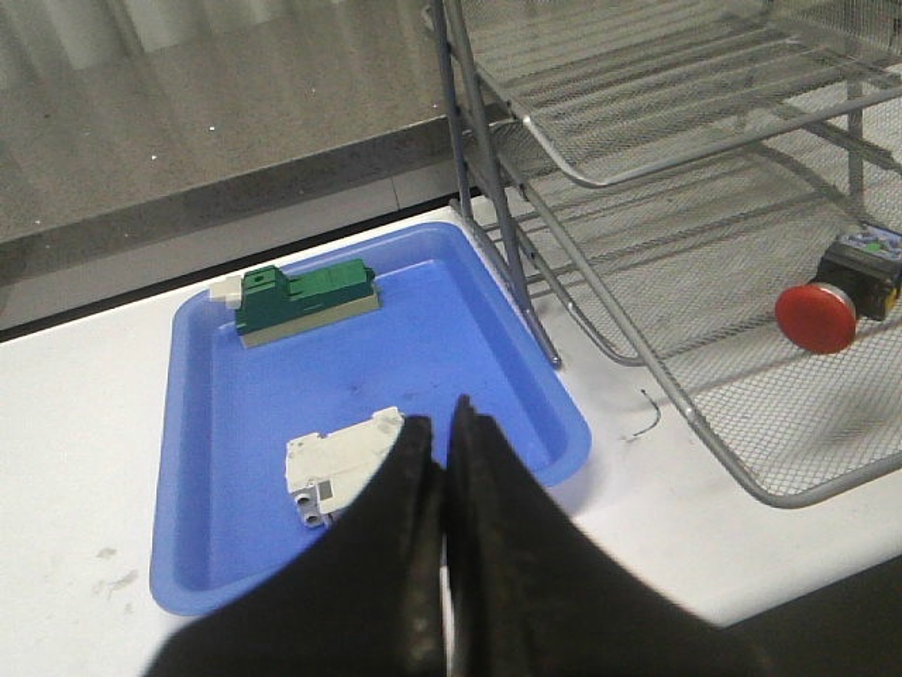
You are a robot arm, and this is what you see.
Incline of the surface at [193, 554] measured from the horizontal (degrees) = 66
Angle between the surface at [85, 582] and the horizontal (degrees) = 0
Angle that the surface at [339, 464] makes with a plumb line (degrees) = 89
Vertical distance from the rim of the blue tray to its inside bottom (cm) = 2.9
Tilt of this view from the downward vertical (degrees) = 51
